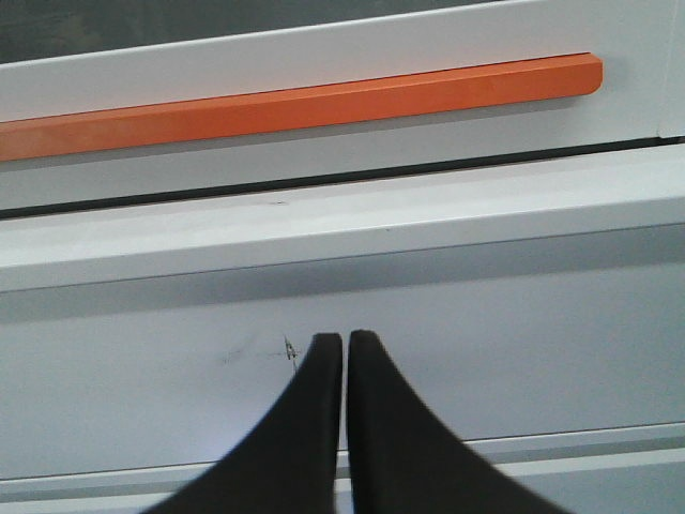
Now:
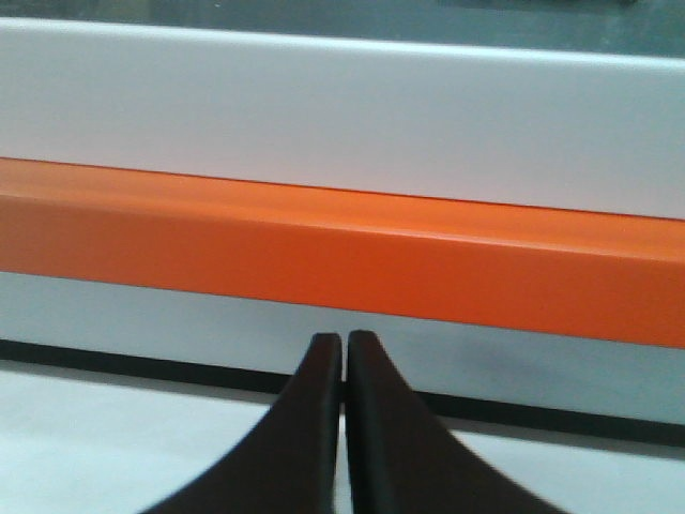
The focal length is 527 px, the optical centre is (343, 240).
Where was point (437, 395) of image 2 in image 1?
[311, 181]
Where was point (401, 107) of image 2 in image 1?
[260, 46]
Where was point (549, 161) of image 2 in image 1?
[325, 58]
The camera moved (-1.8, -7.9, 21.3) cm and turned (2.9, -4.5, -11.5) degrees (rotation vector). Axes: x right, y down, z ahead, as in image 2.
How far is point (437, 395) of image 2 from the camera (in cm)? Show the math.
Same point in image 1: (311, 181)
Lens distortion: small
Corrected for the turn = (311, 181) rotated by (-2.9, 4.5, 11.5) degrees = (362, 207)
Parallax in y = 207 - 395 = -188 px
Pixels from centre = 207 - 240 = -33 px
Depth = (focal length × move down - pixels from centre × move ahead) / parallax = (527 × (-7.9) - (-33) × 21.3) / (-188) = (-4163.3 - (-702.9)) / (-188) = -3460.4 / (-188) = 18.4 cm
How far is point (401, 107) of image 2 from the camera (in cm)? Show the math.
Same point in image 1: (260, 46)
Lens distortion: small
Corrected for the turn = (260, 46) rotated by (-2.9, 4.5, 11.5) degrees = (339, 69)
Parallax in x = 339 - 401 = -62 px
Pixels from centre = 339 - 343 = -4 px
Depth = (focal length × move right - pixels from centre × move ahead) / parallax = (527 × (-1.8) - (-4) × 21.3) / (-62) = (-948.6 - (-85.2)) / (-62) = -863.4 / (-62) = 13.9 cm
